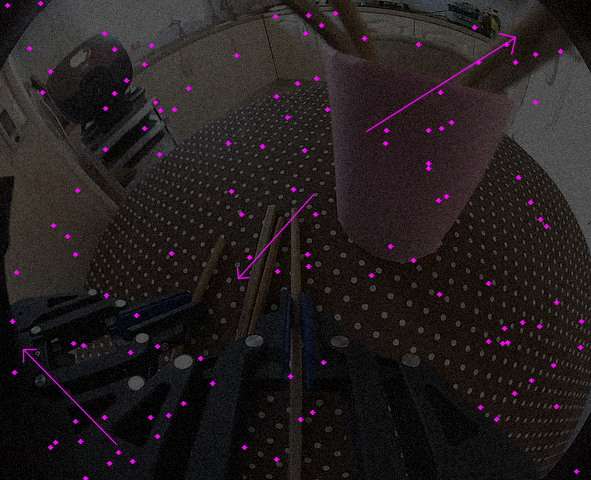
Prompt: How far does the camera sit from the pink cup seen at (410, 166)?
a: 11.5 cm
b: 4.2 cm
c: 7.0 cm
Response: c: 7.0 cm

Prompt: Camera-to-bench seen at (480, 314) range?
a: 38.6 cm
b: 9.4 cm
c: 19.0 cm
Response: b: 9.4 cm

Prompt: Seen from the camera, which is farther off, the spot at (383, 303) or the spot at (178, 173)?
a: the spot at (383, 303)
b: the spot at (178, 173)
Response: b: the spot at (178, 173)

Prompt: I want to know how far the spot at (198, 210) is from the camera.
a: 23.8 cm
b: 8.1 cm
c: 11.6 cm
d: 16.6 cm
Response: d: 16.6 cm

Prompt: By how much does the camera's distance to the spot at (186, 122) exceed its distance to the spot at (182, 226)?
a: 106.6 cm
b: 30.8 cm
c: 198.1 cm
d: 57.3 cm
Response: a: 106.6 cm

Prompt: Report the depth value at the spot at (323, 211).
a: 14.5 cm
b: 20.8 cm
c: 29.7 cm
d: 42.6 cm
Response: a: 14.5 cm

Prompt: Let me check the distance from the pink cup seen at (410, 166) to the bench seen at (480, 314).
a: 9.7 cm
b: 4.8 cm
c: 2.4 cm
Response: a: 9.7 cm

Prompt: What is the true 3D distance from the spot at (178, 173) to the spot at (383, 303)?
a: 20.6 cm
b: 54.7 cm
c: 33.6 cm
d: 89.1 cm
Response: a: 20.6 cm

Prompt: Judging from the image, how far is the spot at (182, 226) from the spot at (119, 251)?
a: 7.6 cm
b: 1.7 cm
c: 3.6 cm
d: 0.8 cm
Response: a: 7.6 cm

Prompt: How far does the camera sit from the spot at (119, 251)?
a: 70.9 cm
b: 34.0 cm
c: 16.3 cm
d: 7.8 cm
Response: c: 16.3 cm

